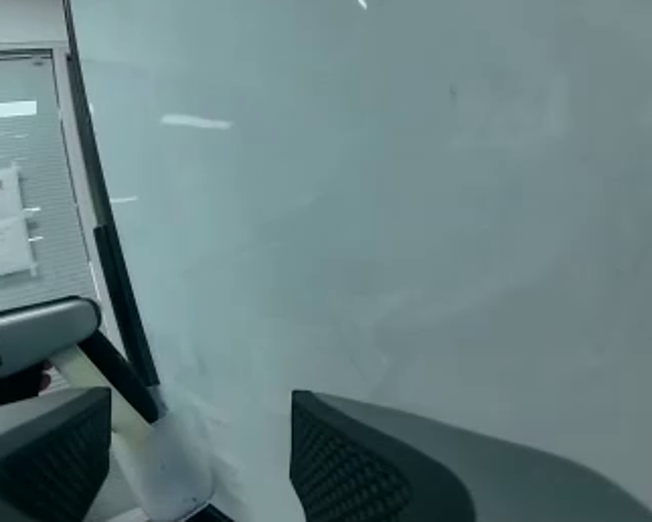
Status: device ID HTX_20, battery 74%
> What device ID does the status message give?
HTX_20
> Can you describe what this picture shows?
Two dark, textured gripper fingers are in front of a large, pale, shiny surface that looks like a whiteboard, with a grey and white mechanical part and a window or glass panel with blinds at the left.
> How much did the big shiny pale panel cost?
I can't tell its price from a photo.
> Give me the depth of the spot at (351,239). Answer in cm.
12.3 cm.
